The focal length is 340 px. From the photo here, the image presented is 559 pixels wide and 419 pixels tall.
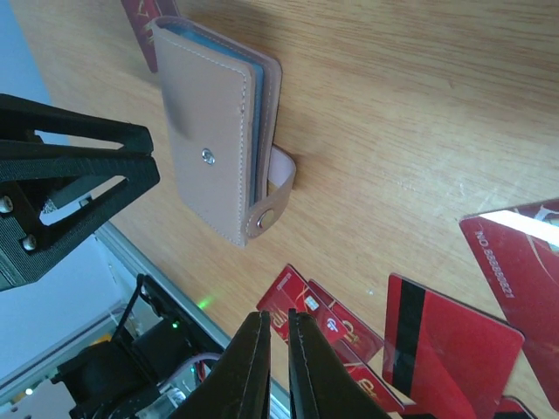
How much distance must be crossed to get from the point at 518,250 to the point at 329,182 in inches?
2.96

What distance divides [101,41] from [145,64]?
6.0cm

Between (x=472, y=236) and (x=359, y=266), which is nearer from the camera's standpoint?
(x=472, y=236)

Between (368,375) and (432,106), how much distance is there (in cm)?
16.9

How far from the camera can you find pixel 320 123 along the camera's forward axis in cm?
14.3

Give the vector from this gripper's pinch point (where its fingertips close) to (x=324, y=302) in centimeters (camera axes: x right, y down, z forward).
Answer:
(2.8, 2.3, 10.9)

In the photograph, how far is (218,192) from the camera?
7.30 inches

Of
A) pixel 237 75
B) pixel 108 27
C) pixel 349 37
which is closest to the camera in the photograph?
pixel 349 37

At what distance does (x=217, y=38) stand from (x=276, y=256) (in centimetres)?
12.8

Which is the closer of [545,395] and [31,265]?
[545,395]

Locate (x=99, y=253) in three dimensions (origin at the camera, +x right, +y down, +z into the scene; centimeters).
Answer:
(-35.3, 9.3, 67.8)

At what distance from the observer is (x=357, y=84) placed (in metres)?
0.122

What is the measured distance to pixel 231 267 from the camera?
28.0 cm

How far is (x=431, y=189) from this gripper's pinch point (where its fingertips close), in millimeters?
72

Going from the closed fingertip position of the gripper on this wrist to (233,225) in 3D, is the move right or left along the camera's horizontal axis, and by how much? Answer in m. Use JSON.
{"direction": "left", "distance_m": 0.024}

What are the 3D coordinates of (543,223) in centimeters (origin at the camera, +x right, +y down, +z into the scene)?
(7.9, 0.5, 10.1)

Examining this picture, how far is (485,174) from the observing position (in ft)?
0.348

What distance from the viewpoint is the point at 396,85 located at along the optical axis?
4.44 inches

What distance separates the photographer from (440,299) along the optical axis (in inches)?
5.55

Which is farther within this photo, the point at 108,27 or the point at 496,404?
the point at 108,27

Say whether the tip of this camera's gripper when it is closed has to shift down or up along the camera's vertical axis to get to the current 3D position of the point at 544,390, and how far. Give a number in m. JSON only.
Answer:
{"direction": "down", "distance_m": 0.035}

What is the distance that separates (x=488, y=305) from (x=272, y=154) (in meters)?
0.112

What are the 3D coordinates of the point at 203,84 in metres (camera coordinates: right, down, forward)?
(-0.032, -0.054, 0.151)

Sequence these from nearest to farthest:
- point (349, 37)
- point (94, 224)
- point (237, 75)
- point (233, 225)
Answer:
point (349, 37) → point (237, 75) → point (94, 224) → point (233, 225)

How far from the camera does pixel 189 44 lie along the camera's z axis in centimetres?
14.8

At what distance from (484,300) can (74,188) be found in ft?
0.698

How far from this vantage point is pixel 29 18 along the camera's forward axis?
341mm
